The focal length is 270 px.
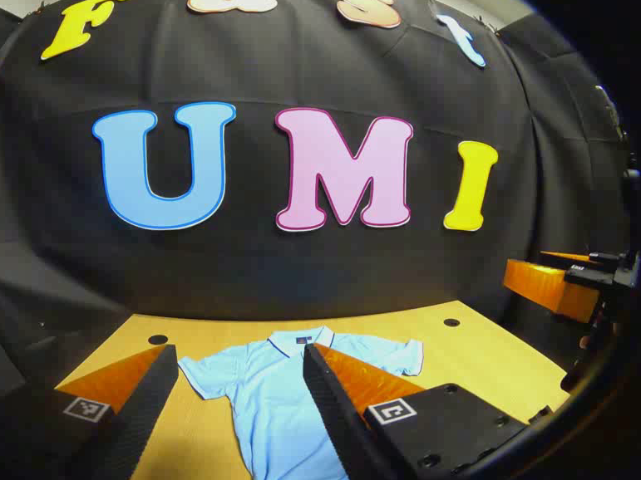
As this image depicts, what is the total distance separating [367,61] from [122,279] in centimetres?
91.6

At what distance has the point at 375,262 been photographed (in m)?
0.701

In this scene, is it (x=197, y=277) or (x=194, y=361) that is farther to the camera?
(x=197, y=277)

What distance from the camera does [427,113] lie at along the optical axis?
622 mm

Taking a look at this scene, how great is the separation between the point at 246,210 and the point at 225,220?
5.2cm

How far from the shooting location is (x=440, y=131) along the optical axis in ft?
2.115

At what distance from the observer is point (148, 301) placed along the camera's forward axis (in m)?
0.597

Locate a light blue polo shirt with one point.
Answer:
[278,415]

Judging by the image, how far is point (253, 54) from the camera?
1.563 ft

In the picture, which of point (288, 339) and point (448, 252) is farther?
point (448, 252)

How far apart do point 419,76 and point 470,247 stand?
1.977 ft

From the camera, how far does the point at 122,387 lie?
7.4 cm

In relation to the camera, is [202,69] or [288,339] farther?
[288,339]

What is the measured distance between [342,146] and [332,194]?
0.129 m

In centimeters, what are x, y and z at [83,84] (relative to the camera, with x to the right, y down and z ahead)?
(-54.9, -45.2, 35.2)

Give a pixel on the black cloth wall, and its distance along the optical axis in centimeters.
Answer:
(244, 257), 60.3 centimeters

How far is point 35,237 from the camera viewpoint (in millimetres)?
392

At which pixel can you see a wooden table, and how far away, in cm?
[461, 348], 58.3 cm

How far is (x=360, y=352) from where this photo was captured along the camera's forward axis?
0.596 m

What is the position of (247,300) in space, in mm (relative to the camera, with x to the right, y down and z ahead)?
(-183, 179, 661)
